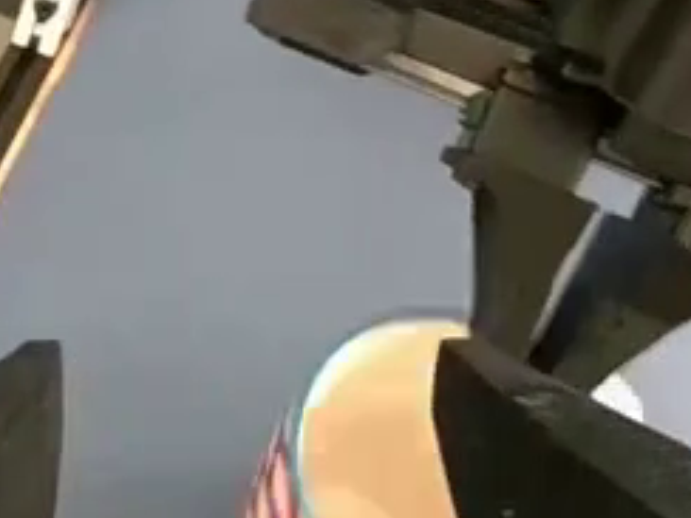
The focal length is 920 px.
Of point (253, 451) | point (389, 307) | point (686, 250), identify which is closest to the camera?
point (686, 250)

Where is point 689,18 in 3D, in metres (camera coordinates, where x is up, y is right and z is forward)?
(0.038, 0.053, 0.154)

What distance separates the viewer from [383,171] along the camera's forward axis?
0.375 meters

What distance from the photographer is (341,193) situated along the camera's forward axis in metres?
0.363

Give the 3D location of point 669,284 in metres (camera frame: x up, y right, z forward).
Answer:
(-0.005, 0.065, 0.203)

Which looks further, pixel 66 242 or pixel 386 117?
pixel 386 117

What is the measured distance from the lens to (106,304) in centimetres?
31.0

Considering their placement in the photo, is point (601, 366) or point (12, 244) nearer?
point (601, 366)

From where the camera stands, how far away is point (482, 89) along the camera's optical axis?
0.203 m

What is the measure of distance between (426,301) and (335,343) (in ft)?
0.137

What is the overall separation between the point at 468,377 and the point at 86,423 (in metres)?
0.215

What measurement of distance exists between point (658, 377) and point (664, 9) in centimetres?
23.7

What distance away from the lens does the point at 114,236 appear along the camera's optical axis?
323 millimetres

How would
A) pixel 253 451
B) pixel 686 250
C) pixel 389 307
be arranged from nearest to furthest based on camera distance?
pixel 686 250, pixel 253 451, pixel 389 307

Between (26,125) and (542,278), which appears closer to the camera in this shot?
(542,278)

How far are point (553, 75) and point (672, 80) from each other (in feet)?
0.144

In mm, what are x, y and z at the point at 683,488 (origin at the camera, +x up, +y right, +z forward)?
(-18, 26, 77)

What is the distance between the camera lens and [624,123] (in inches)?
7.69

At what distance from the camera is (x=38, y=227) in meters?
0.314

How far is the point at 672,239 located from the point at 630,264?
0.037 feet

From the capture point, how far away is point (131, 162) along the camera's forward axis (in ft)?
1.112

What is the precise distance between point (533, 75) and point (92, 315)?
17.4cm

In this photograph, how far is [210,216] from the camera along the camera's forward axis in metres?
0.339
